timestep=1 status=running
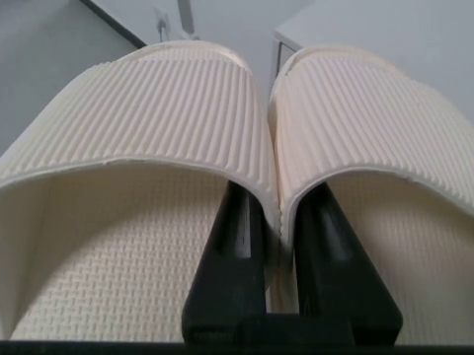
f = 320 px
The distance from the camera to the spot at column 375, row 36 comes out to 40.7 centimeters.
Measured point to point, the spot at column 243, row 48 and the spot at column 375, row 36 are 35.1 centimeters apart.
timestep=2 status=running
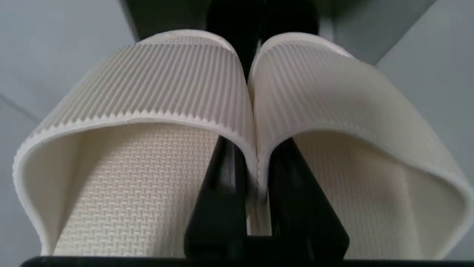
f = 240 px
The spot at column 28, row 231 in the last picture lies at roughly 59.2 centimeters from the camera.
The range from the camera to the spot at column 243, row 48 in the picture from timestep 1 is 70.1 centimeters.
